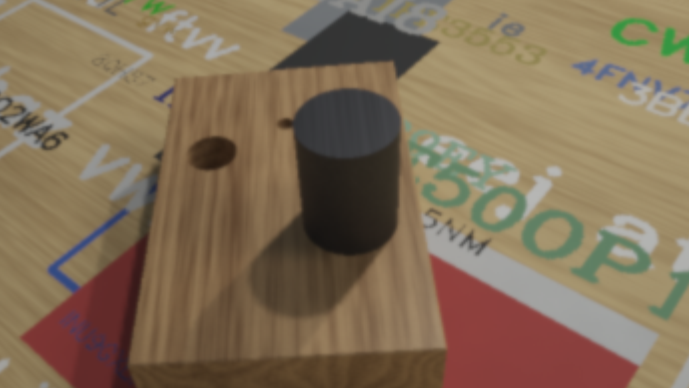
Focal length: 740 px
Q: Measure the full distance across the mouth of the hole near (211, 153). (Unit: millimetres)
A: 19
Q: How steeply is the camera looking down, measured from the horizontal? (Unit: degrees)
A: 45
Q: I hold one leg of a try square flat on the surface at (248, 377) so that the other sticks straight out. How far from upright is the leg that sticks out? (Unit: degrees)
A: 90
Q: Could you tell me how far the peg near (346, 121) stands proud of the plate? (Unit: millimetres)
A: 42
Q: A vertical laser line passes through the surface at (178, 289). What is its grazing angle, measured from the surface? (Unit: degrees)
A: 90
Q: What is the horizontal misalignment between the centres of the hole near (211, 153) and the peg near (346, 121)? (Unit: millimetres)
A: 61
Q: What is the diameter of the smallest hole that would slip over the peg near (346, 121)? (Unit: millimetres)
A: 31
